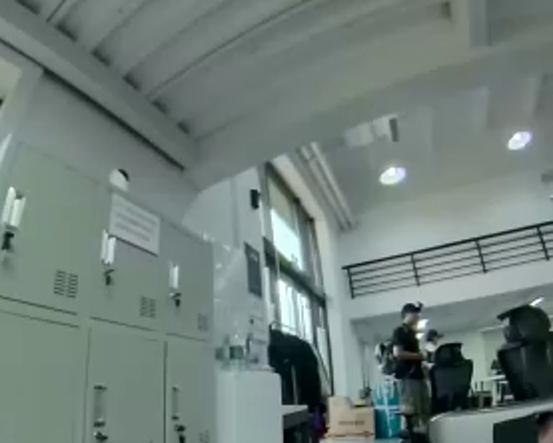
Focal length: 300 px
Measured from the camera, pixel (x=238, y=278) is 185 centimeters away.
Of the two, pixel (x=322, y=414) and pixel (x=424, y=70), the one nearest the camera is pixel (x=424, y=70).
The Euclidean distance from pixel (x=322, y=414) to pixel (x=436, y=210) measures 514 centimeters.
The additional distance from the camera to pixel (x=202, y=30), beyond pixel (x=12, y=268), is 105 centimeters.
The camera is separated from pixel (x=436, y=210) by 641 centimeters.
